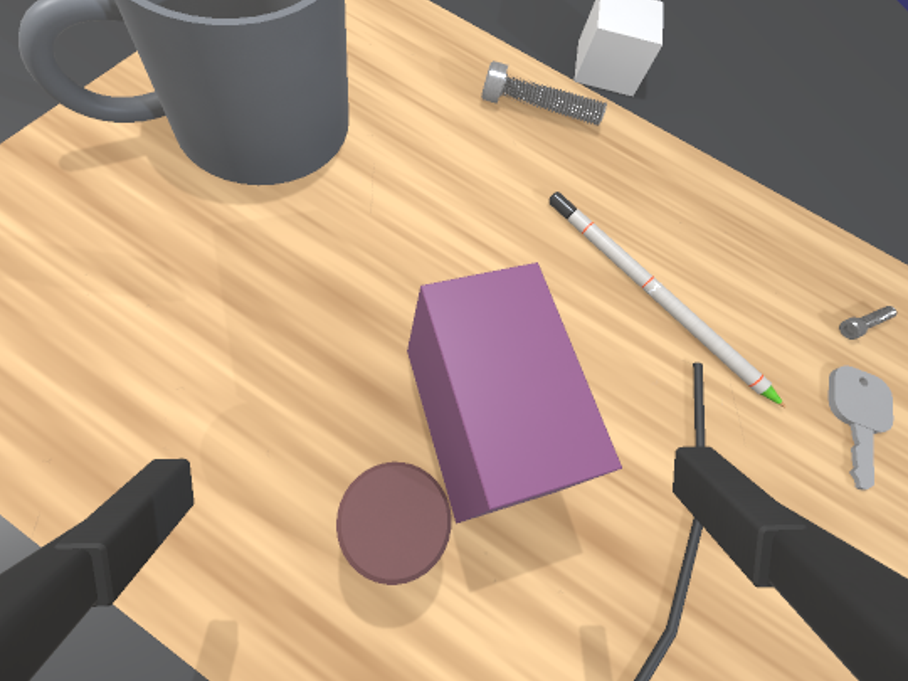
Input: wrist view, how much up or down to line the jaws with the mug? Use centimetres.
Output: The up/down offset of the mug from the tool axis, in the gripper frame, is 10 centimetres up.
Input: How far does the hand need to go straight ahead to be even with the block at (503,392)? Use centimetres.
Output: Looking down the gripper's axis, the fingertips are behind the block at (503,392) by 5 centimetres.
Input: Tell me whether the mug sits left of the fingers.
Output: yes
Input: what in-plane offset gets the end effector aligned with the block at (619,41) in the wrist cam view
Use centimetres.
Output: The lateral and vertical move bringing the gripper in line with the block at (619,41) is 9 centimetres to the right and 14 centimetres up.
Input: Estimate how much forward motion is left before the fingertips come level with the cylinder. Use centimetres.
Output: The forward offset of the cylinder from the gripper's fingertips along the approach axis is 4 centimetres.
Input: In gripper coordinates, how is the spot at pixel (271,24) offset from the fingertips? Use centimetres.
Output: In gripper coordinates, the offset from the fingertips to the spot at pixel (271,24) is 5 centimetres to the left, 11 centimetres up and 9 centimetres forward.
Input: teleop check: sideways distance from claw to the bolt at (870,320)? Use centimetres.
Output: Compared with the fingertips, the bolt at (870,320) sits off to the side by 20 centimetres to the right.
